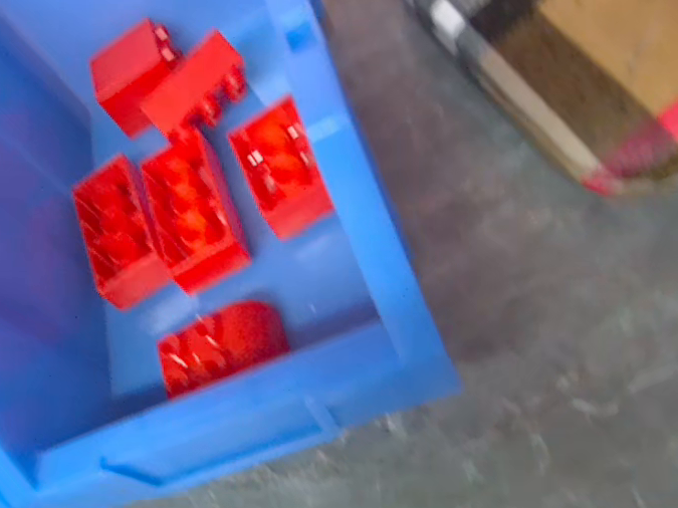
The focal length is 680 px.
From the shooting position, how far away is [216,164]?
300mm

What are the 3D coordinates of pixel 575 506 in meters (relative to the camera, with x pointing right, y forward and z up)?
(0.067, 0.220, -0.071)

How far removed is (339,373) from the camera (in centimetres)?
19.9

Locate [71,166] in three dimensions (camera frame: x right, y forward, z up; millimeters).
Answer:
(-135, 325, 42)

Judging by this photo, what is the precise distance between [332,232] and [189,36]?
141mm

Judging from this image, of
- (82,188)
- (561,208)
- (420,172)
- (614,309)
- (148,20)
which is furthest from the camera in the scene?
(148,20)

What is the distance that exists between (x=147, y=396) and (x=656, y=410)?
7.08 inches

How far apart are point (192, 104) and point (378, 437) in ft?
0.524

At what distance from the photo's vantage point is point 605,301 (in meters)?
0.246

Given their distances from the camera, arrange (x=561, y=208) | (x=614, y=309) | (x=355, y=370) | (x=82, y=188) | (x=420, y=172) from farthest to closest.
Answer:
(x=82, y=188) > (x=420, y=172) > (x=561, y=208) > (x=614, y=309) > (x=355, y=370)

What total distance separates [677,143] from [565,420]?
3.31 inches

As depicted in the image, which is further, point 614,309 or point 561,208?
point 561,208

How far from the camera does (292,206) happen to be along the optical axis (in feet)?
0.903

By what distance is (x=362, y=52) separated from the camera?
0.331 meters

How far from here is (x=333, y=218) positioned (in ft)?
0.949

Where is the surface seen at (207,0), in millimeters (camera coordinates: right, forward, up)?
(-68, 342, 118)

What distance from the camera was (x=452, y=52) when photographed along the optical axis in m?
0.291

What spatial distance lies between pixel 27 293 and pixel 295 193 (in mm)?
113

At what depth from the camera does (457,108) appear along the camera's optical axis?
0.981 ft

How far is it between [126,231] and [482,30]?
16.0 cm

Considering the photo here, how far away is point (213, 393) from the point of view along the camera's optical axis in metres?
0.207

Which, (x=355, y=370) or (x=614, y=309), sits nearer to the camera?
(x=355, y=370)

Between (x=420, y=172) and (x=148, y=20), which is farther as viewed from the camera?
(x=148, y=20)
